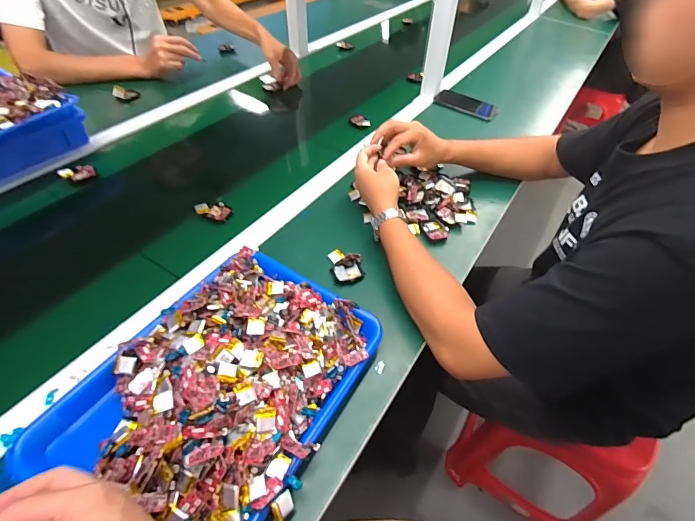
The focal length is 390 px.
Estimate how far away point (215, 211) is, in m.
0.65
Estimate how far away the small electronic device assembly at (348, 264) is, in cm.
59.7
